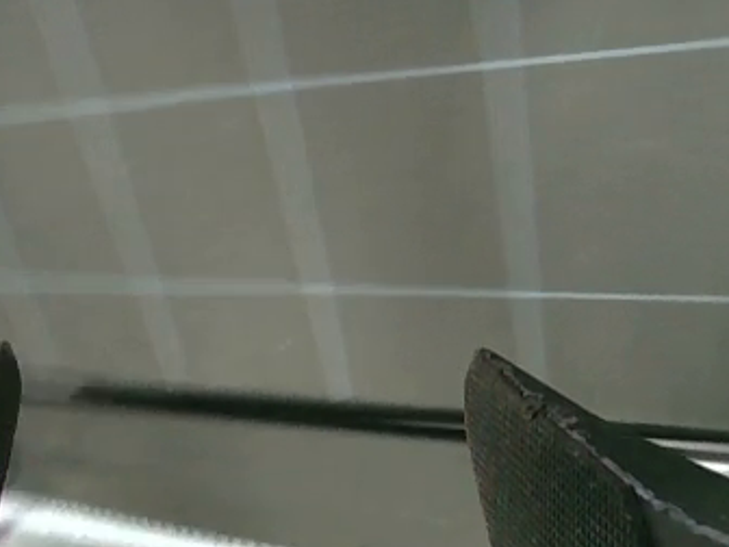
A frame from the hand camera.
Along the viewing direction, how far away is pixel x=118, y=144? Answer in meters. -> 0.438
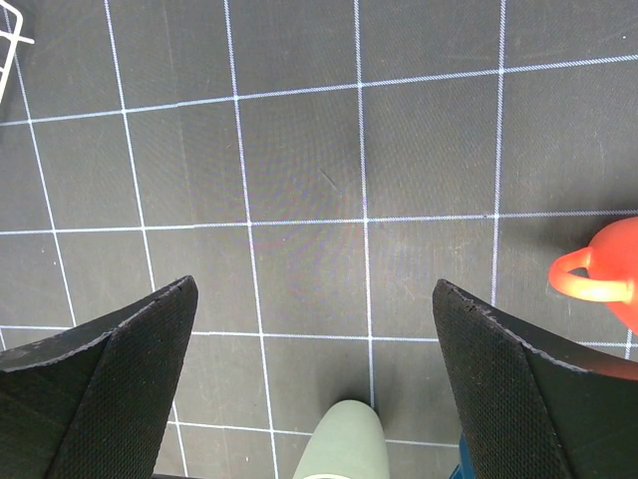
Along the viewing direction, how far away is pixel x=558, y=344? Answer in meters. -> 0.086
